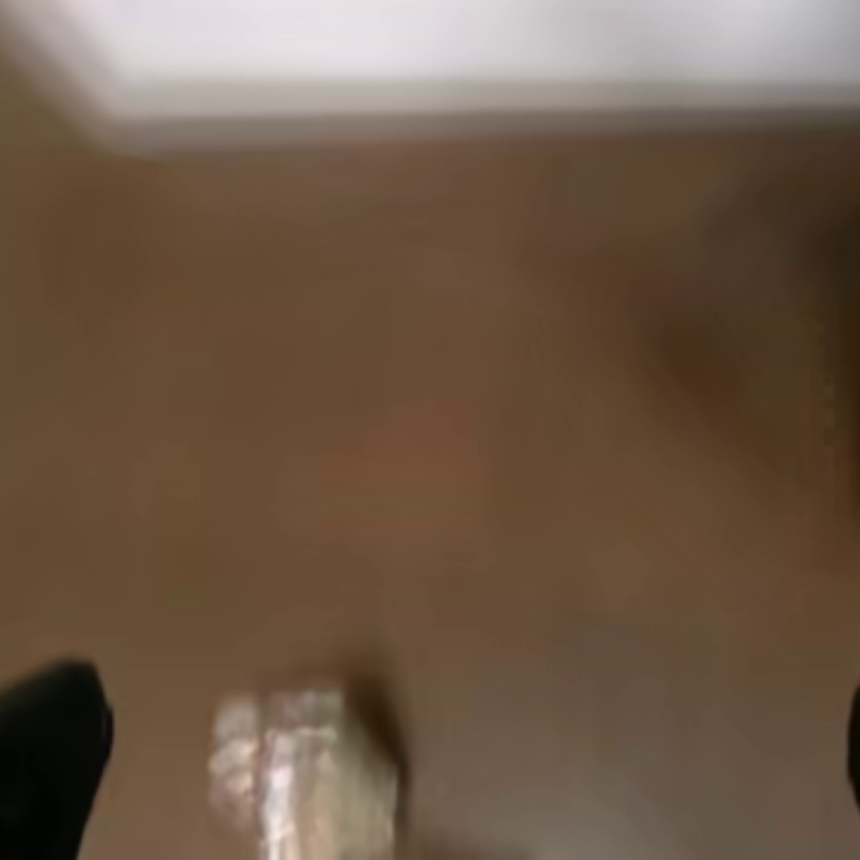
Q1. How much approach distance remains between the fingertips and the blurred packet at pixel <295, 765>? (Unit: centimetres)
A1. 23 cm

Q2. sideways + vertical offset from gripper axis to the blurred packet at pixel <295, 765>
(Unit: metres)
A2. left by 0.10 m and down by 0.28 m

